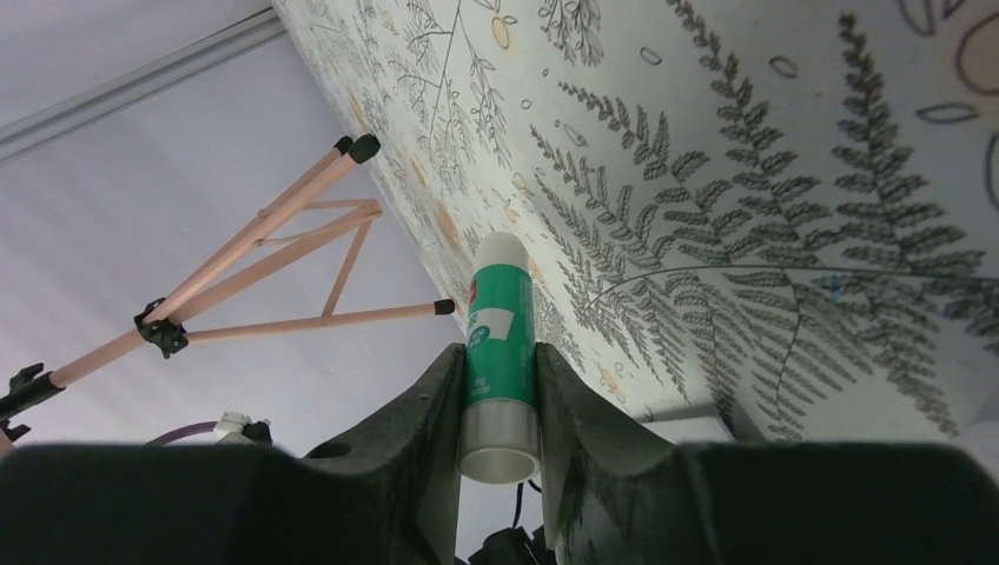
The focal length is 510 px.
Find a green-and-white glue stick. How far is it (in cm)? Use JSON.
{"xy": [501, 444], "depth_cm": 11.1}
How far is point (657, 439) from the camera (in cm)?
7.8
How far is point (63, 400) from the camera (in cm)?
72.5
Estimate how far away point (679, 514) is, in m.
0.037
